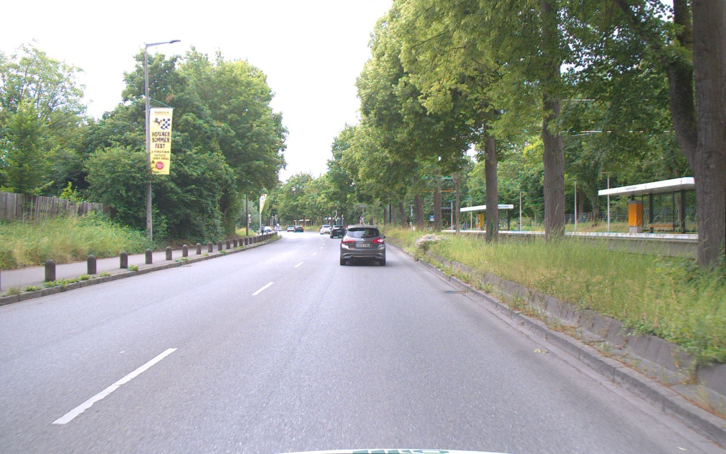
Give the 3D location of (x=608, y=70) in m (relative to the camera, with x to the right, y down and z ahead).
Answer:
(4.52, -2.75, 11.50)

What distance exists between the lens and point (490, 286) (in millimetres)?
13050

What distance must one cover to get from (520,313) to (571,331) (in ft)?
6.53

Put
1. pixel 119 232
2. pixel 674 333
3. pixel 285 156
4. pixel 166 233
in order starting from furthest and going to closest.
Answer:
pixel 285 156 > pixel 166 233 > pixel 119 232 > pixel 674 333

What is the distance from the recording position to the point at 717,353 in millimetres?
5257

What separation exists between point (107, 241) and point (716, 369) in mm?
26289

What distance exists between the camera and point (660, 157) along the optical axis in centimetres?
1151

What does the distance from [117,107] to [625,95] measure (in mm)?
36198

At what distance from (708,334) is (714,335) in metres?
0.05

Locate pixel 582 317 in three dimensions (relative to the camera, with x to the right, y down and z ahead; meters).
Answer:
(2.95, 1.24, 8.44)

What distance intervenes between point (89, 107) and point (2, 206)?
1629 centimetres

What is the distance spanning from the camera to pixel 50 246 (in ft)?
73.4

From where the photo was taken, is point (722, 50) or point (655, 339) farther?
point (722, 50)

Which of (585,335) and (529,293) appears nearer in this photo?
(585,335)

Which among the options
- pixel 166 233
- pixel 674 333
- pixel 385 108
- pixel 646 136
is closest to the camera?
pixel 674 333

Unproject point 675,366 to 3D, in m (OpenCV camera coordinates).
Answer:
(2.98, 1.33, 5.93)

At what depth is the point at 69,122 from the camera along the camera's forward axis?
3891 cm

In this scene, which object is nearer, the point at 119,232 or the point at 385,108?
the point at 385,108

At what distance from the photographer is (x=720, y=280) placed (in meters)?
7.94

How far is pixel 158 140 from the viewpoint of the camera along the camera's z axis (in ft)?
112

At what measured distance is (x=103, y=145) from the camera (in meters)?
36.1

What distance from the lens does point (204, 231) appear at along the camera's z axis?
44.1 metres

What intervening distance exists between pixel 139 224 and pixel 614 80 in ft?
96.8
